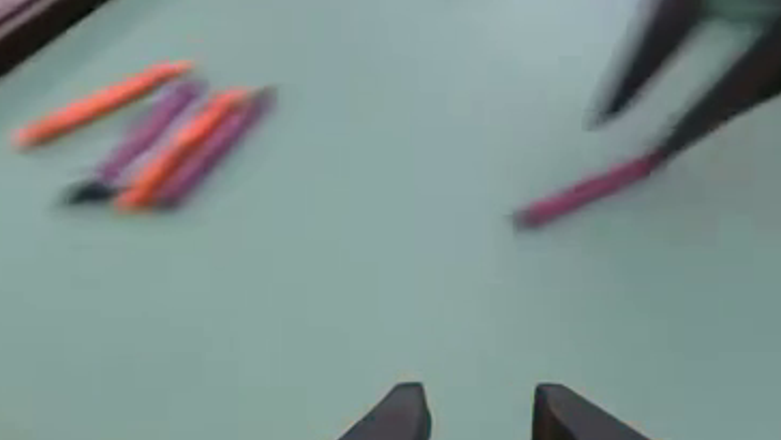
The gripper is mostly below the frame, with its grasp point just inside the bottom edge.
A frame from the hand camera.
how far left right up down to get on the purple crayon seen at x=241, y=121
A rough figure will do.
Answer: 10 centimeters to the left; 2 centimeters up
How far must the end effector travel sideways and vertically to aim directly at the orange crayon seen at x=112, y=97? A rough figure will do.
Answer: 17 centimeters to the left; 3 centimeters up
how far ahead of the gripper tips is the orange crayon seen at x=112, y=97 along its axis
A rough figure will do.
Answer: 28 centimeters
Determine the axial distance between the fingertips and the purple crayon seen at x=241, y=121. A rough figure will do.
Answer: 27 centimeters
